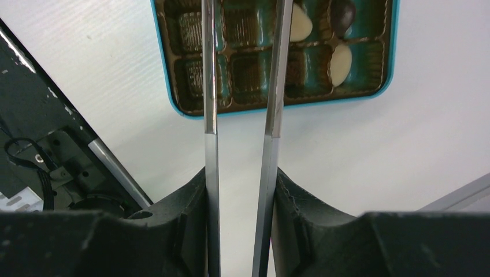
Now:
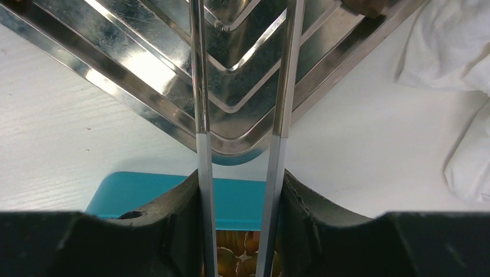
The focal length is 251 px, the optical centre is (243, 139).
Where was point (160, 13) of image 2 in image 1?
out of view
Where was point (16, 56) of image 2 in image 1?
out of view
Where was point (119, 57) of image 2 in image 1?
out of view
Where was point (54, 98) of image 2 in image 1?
out of view
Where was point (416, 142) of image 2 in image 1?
out of view
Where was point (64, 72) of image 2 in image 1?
out of view
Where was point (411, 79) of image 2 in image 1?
out of view
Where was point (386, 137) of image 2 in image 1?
out of view
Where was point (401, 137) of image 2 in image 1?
out of view
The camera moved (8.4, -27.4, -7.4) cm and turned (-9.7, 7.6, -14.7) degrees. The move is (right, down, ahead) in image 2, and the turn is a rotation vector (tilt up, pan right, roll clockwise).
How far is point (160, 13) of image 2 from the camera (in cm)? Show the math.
In image 1: out of view, so can't triangulate
Depth ≈ 16.6 cm
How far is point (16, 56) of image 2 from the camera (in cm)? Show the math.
In image 1: out of view, so can't triangulate
Depth ≈ 16.8 cm
